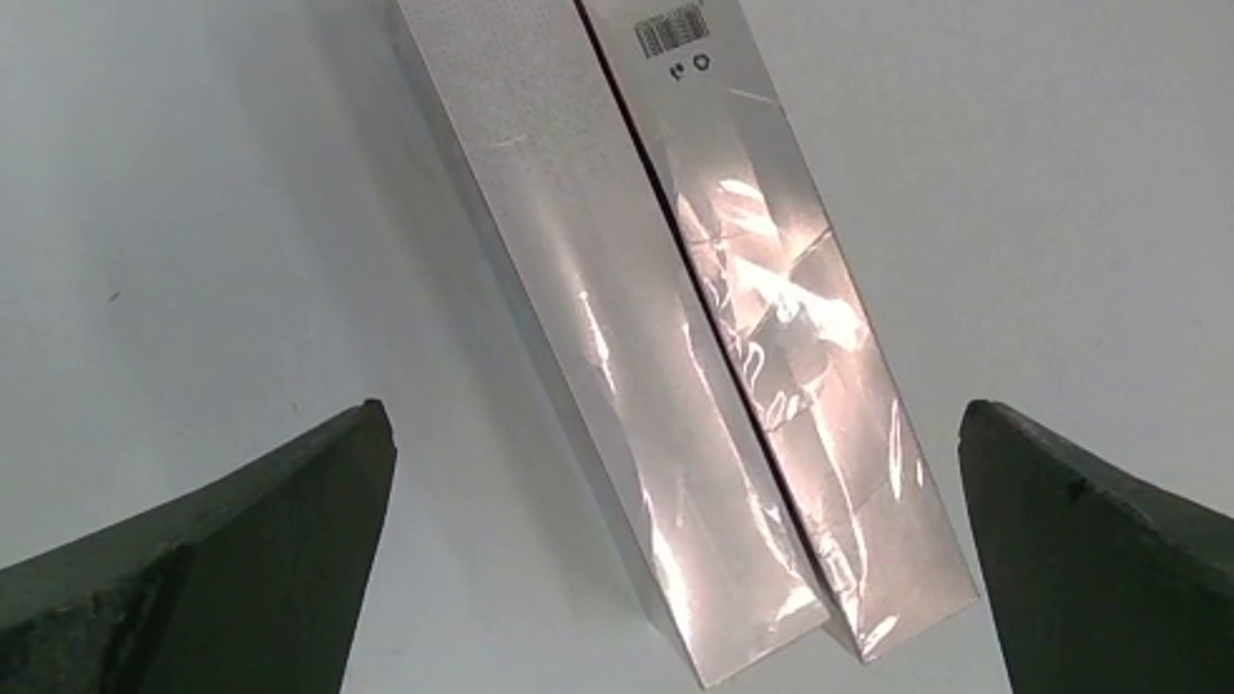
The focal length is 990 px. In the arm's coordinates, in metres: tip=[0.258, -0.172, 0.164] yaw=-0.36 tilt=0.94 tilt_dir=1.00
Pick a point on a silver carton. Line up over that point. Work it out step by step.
Silver carton: pixel (702, 101)
Spot straight below the gripper: (570, 393)
Offset right in the image ≈ 0.034 m
Offset up in the image ≈ 0.075 m
Image right, in the arm's axes = (cos(yaw), sin(yaw)) = (cos(-0.36), sin(-0.36)) = (0.936, -0.352)
Image up, in the arm's axes = (-sin(yaw), cos(yaw)) = (0.352, 0.936)
Move = offset right × image right + offset up × image up = 0.034 × (0.936, -0.352) + 0.075 × (0.352, 0.936) = (0.058, 0.058) m
Target = tip + move = (0.258, -0.172) + (0.058, 0.058) = (0.316, -0.114) m
Distance to move = √(0.058² + 0.058²) = 0.082 m
Lined up to begin with (within 0.02 m)? 0.082 ≥ 0.02, so no
